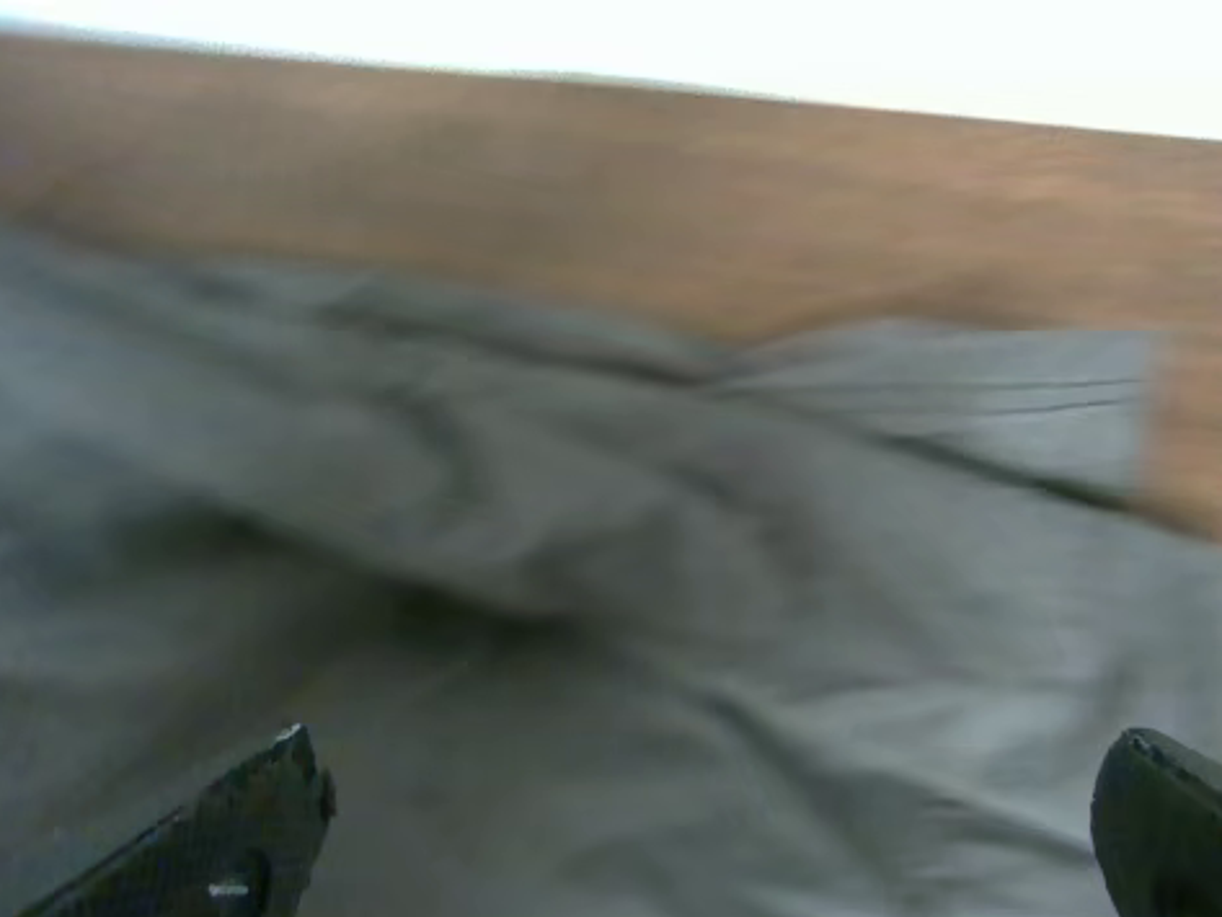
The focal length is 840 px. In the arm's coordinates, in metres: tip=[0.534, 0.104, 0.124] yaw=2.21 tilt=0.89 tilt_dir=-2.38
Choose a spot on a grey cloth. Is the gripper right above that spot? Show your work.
Grey cloth: at (711, 628)
Where the gripper would land: (783, 825)
Error right in the picture ~ -0.018 m
Error up in the picture ~ 0.051 m
Picture right, in the arm's axes = (cos(yaw), sin(yaw)) = (cos(2.21), sin(2.21)) = (-0.597, 0.803)
Picture up, in the arm's axes = (-sin(yaw), cos(yaw)) = (-0.803, -0.597)
Move = error right * picture right + error up * picture up = -0.018 * (-0.597, 0.803) + 0.051 * (-0.803, -0.597) = (-0.030, -0.045) m
New position = tip + move = (0.534, 0.104) + (-0.030, -0.045) = (0.504, 0.059) m
Length of the move = sqrt((-0.030)**2 + (-0.045)**2) = 0.054 m
Lined up (within 0.02 m)? 0.054 >= 0.02, so no
